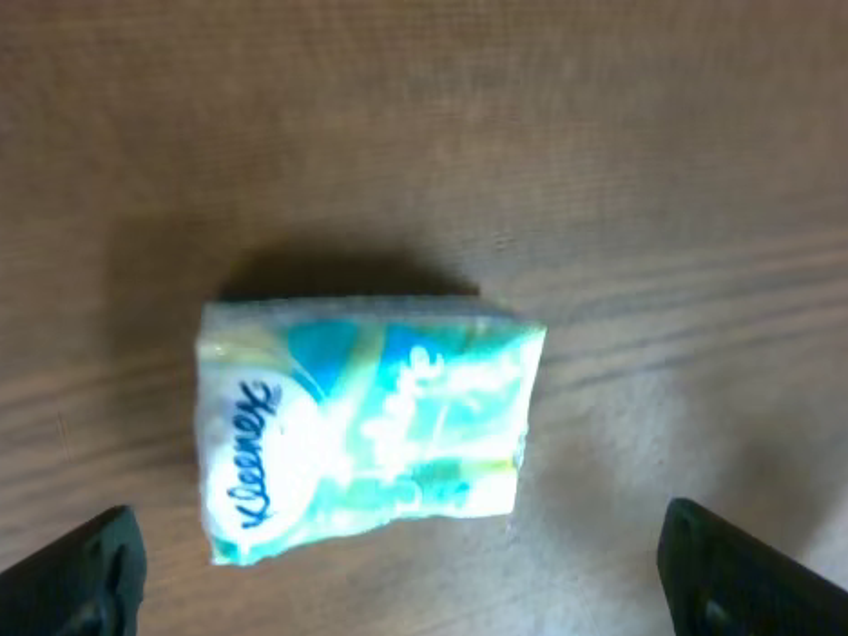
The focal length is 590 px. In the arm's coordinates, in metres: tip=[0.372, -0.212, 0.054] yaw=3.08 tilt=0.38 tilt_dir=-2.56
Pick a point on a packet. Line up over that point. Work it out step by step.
Packet: pixel (361, 417)
Going straight down, the gripper lands at: (353, 449)
Offset right in the picture ≈ 0.002 m
Offset up in the picture ≈ 0.007 m
Picture right, in the arm's axes = (cos(yaw), sin(yaw)) = (cos(3.08), sin(3.08)) = (-0.998, 0.062)
Picture up, in the arm's axes = (-sin(yaw), cos(yaw)) = (-0.062, -0.998)
Move = offset right × picture right + offset up × picture up = 0.002 × (-0.998, 0.062) + 0.007 × (-0.062, -0.998) = (-0.002, -0.007) m
Goal = tip + move = (0.372, -0.212) + (-0.002, -0.007) = (0.370, -0.219) m
Distance to move = √((-0.002)² + (-0.007)²) = 0.007 m
Lined up before moving (within 0.02 m)? 0.007 < 0.02, so yes
